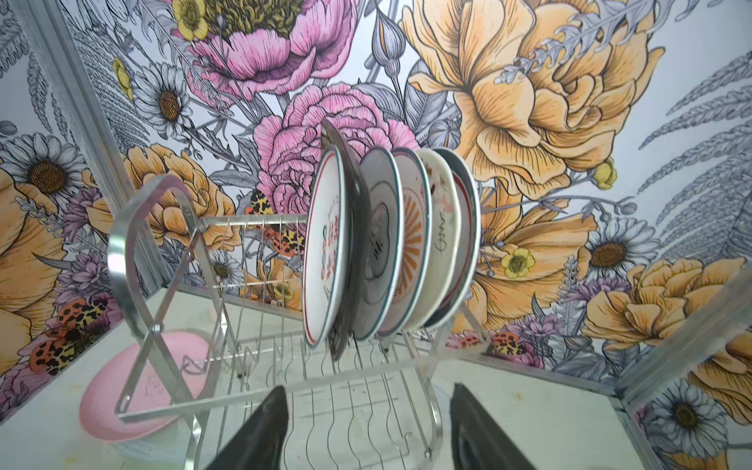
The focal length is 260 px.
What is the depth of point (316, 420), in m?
0.49
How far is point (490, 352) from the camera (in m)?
0.65
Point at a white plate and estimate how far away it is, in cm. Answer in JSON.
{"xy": [413, 266], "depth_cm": 22.9}
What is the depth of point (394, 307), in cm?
24.7
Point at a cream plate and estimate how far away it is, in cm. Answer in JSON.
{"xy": [319, 255], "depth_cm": 36.2}
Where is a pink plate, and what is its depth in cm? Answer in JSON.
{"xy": [100, 423], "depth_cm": 44.1}
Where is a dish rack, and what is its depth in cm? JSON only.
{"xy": [366, 429], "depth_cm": 48.2}
